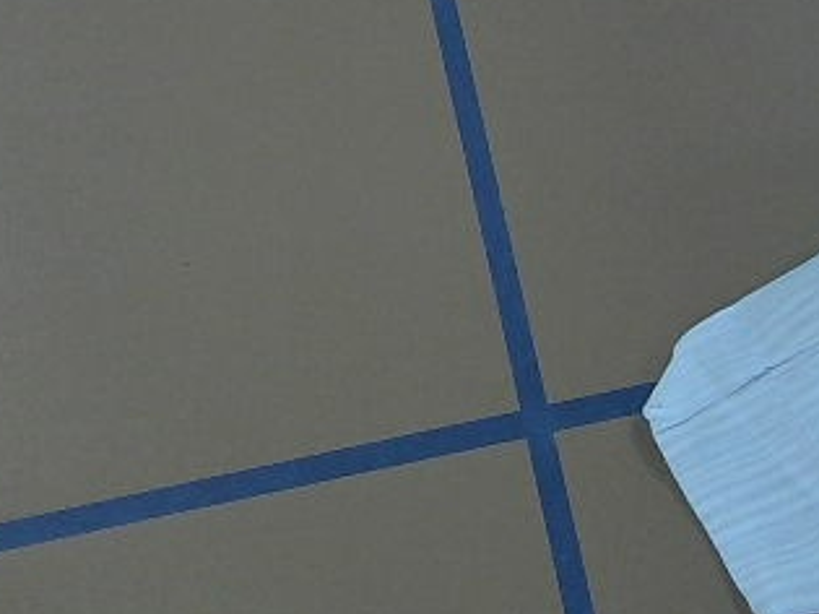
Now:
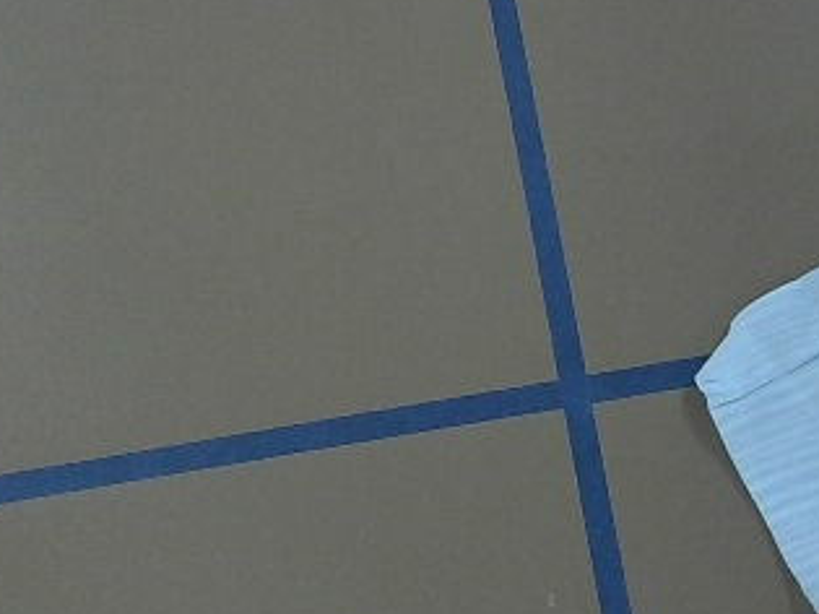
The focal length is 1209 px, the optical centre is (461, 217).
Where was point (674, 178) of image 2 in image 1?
[619, 211]
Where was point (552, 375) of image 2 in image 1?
[514, 406]
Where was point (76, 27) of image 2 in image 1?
[40, 88]
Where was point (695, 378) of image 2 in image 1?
[643, 404]
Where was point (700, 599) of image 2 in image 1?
out of view
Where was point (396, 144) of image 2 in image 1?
[351, 189]
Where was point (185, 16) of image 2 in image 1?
[145, 74]
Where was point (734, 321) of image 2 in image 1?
[676, 347]
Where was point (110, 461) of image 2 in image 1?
[88, 508]
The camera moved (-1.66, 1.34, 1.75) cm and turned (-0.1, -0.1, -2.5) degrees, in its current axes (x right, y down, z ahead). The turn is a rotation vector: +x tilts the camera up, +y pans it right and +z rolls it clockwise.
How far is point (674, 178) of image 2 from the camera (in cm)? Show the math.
Same point in image 1: (619, 211)
Lens distortion: small
With the camera's turn undone = (619, 211) rotated by (0.1, 0.1, 2.5) degrees = (621, 216)
Disparity in x = 621 - 674 = -53 px
Pixels from centre = 621 - 461 = 160 px
Depth = (focal length · move right - pixels from centre · move ahead) / disparity = (1209 · (-1.66) - 160 · 1.75) / (-53) = (-2006.94 - 280) / (-53) = -2286.94 / (-53) = 43.1 cm
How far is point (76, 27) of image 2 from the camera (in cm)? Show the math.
Same point in image 1: (40, 88)
Lens distortion: small
With the camera's turn undone = (40, 88) rotated by (0.1, 0.1, 2.5) degrees = (48, 68)
Disparity in y = 68 - 27 = 41 px
Pixels from centre = 68 - 217 = -149 px
Depth = (focal length · move down - pixels from centre · move ahead) / disparity = (1209 · 1.34 - (-149) · 1.75) / 41 = (1620.06 - (-260.75)) / 41 = 1880.81 / 41 = 45.9 cm
